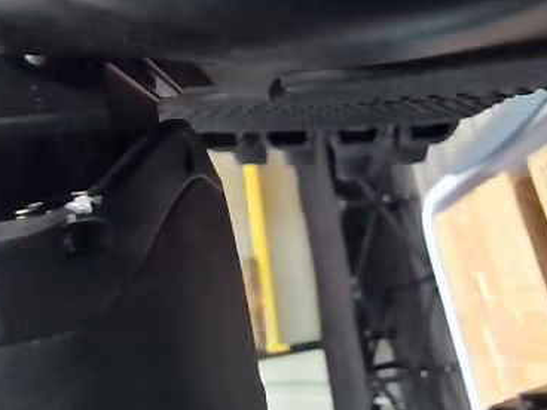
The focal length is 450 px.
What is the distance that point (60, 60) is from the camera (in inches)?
2.38

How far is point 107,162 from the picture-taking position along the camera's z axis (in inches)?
2.41

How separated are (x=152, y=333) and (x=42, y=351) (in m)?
0.013

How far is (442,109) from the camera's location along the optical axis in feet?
0.265

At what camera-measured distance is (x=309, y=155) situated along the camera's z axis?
4.27 inches

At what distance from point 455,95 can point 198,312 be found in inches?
2.12

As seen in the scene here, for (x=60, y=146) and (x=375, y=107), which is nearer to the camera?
(x=60, y=146)

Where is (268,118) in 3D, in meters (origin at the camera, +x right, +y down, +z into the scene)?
(-0.001, -0.017, 0.087)

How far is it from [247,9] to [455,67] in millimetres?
32

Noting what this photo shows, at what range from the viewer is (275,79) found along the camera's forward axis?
6.8 cm

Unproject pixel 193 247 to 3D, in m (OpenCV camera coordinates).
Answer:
(-0.012, 0.006, 0.066)

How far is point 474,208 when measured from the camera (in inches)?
15.72

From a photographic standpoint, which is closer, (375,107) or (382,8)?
(382,8)

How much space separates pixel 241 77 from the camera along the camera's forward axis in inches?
2.61

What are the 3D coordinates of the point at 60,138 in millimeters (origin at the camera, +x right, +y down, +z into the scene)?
(-29, -9, 60)

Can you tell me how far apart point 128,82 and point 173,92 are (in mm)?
11

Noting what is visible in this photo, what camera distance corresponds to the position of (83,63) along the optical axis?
0.060m

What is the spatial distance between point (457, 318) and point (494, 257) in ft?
0.280

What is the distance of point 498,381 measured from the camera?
384 mm

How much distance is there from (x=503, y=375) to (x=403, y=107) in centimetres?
37.7

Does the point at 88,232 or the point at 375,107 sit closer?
the point at 88,232
